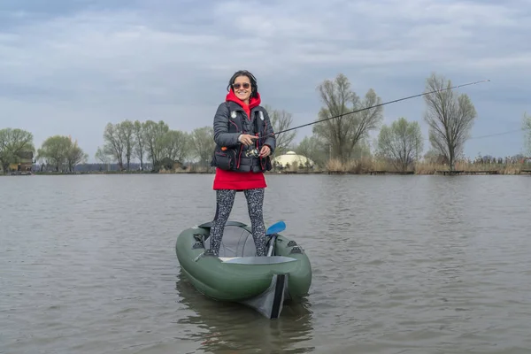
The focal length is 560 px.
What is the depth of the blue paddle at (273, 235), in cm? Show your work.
Edge pixels: (283, 220), (266, 256)
Real size ≈ 39.1 cm
Size in pixels = √((283 − 266)² + (256 − 220)²) = 40 px
Depth = focal length × real size / size in pixels = 560 × 39.1 / 40 = 547.4 cm
